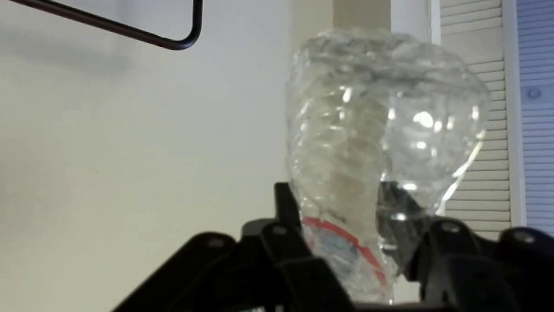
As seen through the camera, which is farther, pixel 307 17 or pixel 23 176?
pixel 307 17

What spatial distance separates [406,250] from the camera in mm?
138

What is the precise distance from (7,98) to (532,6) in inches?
105.05

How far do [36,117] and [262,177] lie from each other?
589 mm

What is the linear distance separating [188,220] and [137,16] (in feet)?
1.54

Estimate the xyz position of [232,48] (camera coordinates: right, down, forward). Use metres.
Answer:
(-0.117, -0.280, 1.111)

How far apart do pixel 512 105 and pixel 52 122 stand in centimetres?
143.8

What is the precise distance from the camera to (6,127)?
73.4 cm

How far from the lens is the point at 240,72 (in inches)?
44.46

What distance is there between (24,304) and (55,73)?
0.42 m

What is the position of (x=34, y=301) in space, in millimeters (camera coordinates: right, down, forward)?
(-438, 261, 760)

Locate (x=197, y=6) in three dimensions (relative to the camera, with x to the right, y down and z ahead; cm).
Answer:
(-12.2, -23.0, 65.6)

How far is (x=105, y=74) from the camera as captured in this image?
865 millimetres

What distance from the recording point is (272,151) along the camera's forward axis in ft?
3.97

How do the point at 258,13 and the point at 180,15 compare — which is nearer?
the point at 180,15

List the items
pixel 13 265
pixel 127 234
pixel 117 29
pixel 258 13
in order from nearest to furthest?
1. pixel 117 29
2. pixel 13 265
3. pixel 127 234
4. pixel 258 13

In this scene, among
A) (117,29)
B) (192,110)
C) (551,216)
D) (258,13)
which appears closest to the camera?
(117,29)

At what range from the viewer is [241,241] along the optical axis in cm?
12.7

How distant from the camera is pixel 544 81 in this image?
2.37m

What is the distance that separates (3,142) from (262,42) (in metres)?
0.69

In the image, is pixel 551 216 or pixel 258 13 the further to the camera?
pixel 551 216

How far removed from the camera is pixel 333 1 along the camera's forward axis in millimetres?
1431

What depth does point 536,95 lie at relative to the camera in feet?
7.78
